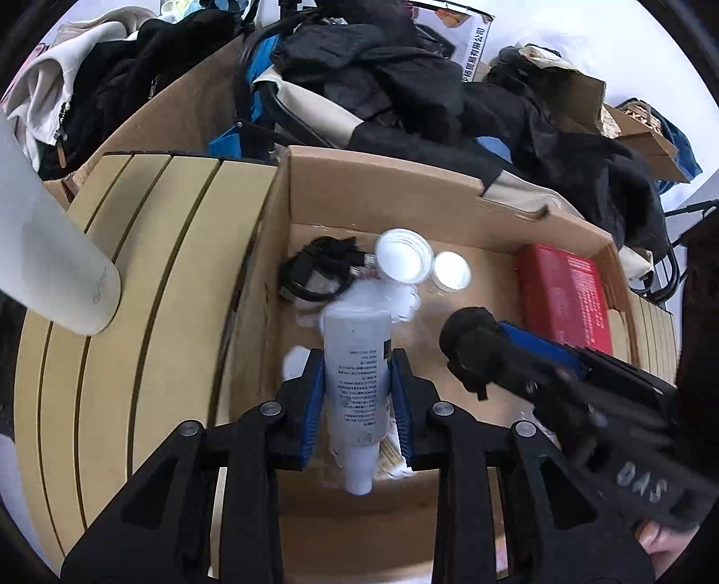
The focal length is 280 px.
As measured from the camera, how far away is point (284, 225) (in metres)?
0.161

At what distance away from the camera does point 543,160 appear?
35.9 centimetres

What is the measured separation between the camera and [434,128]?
0.258m

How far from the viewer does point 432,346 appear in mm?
181

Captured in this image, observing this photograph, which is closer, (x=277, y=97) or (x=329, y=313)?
(x=329, y=313)

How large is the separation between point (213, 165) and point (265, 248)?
5.96 inches

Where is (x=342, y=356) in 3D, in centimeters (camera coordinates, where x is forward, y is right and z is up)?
(10.5, -0.6, -2.7)

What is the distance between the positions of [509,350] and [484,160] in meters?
0.242

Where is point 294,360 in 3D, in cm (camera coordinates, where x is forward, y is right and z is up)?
(14.7, -3.5, -4.1)

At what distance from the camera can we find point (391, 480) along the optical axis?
142mm

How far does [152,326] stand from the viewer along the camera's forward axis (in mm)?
150

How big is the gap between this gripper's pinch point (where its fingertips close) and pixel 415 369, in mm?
60

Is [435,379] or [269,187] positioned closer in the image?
[435,379]

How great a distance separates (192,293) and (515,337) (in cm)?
20.0

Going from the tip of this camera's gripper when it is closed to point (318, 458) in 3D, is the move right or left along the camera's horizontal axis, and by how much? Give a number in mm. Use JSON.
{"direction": "left", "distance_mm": 22}

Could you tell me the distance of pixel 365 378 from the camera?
0.103 m

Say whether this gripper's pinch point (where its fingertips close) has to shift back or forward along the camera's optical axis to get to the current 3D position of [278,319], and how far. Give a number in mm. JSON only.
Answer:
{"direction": "forward", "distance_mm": 33}

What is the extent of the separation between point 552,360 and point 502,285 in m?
0.139

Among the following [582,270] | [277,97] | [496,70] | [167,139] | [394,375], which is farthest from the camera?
[496,70]

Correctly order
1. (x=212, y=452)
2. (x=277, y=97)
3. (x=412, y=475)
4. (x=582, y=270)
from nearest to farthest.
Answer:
(x=212, y=452) → (x=412, y=475) → (x=582, y=270) → (x=277, y=97)

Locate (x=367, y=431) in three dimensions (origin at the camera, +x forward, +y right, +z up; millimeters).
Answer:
(102, 4, -59)

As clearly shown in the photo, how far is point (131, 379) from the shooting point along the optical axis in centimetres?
13.2

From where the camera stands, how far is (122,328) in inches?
5.59

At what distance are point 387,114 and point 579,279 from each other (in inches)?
10.88

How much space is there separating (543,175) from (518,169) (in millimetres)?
52

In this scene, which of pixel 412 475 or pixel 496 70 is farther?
pixel 496 70

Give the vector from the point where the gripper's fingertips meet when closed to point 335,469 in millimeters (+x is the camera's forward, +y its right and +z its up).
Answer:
(10, -12, -75)
